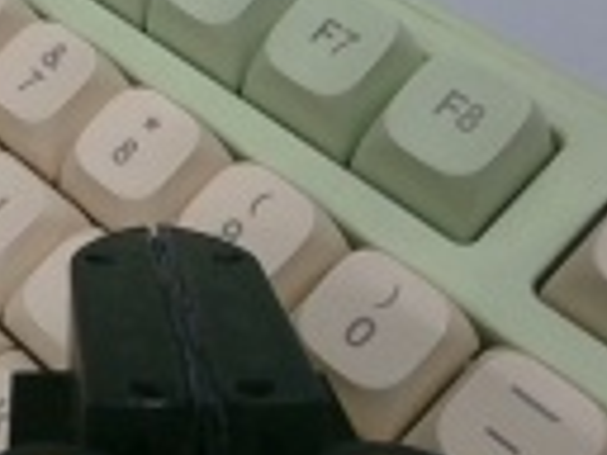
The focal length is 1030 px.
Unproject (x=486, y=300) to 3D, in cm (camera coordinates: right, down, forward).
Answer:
(2.0, 0.9, 12.9)

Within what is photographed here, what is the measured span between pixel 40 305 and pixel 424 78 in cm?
5.5

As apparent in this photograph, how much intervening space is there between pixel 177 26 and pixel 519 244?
0.177 feet

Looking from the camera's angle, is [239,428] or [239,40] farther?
[239,40]

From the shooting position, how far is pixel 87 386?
0.246 feet

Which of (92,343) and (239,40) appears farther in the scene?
(239,40)

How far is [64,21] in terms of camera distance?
0.151 meters

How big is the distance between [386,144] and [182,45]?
1.36 inches

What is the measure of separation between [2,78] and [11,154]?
11mm

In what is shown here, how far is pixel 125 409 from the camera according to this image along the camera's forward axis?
73 mm

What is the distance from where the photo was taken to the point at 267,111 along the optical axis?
14.3cm

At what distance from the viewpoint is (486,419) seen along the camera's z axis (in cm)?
11.5

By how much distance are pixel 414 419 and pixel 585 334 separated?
22 mm

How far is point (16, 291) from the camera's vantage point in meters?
0.127

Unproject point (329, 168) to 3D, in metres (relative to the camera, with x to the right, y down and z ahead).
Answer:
(0.003, -0.008, 0.138)

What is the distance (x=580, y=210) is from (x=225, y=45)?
0.162 ft

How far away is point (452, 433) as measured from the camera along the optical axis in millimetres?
114

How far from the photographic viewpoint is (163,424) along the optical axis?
0.073 meters

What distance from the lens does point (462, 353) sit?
0.393 ft

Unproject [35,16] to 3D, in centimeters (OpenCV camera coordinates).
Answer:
(-4.0, -3.2, 15.1)
